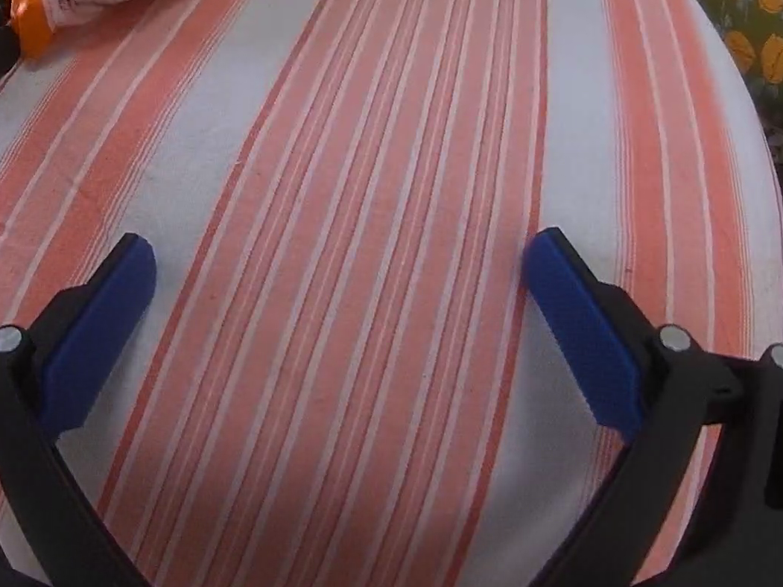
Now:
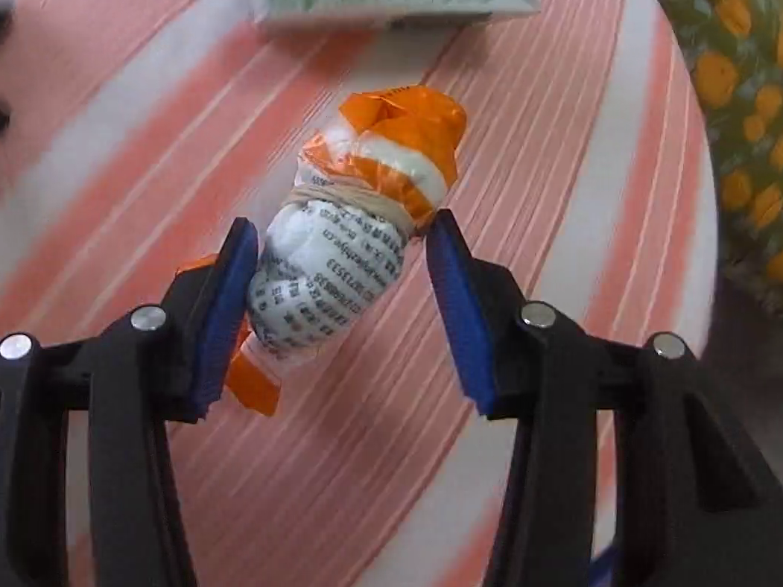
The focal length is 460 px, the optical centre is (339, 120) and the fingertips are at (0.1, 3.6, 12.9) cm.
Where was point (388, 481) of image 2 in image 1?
[438, 452]
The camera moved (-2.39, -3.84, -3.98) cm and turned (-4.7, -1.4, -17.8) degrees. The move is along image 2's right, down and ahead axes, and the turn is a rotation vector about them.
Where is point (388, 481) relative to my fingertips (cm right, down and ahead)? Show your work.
Match in image 1: (438, 452)
Lens distortion: too large to triangulate
Depth by eye: about 11.8 cm
Right of the camera: about 1.7 cm
Down from the camera: about 12.1 cm
Offset = (right, down, depth) - fingertips = (1.7, 12.1, 11.8) - (0.1, 3.6, 12.9) = (1.6, 8.5, -1.1) cm
Between the fingers? no
